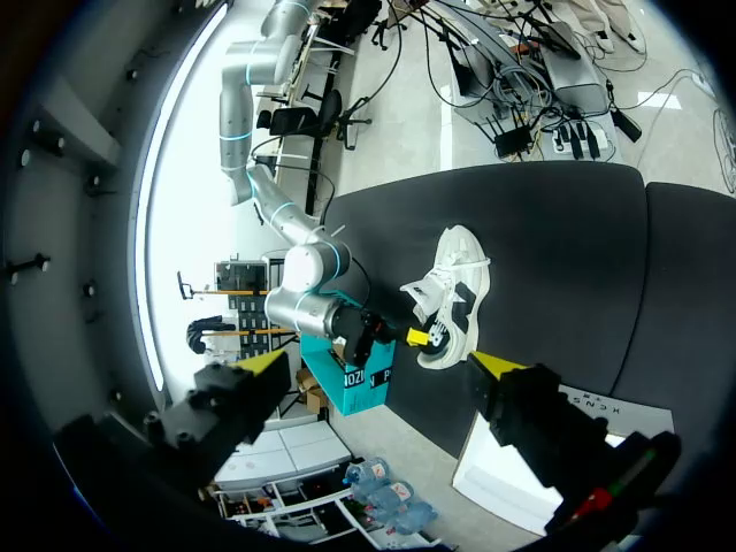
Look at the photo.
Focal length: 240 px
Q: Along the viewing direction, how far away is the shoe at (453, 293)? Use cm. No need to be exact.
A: 42
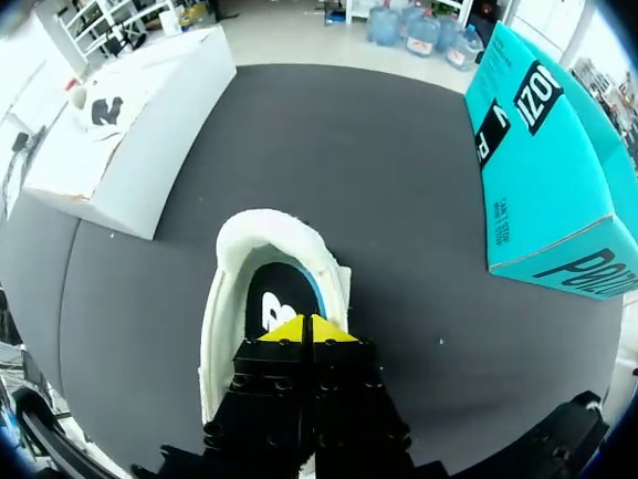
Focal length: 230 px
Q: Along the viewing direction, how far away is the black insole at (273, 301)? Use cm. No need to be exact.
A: 13
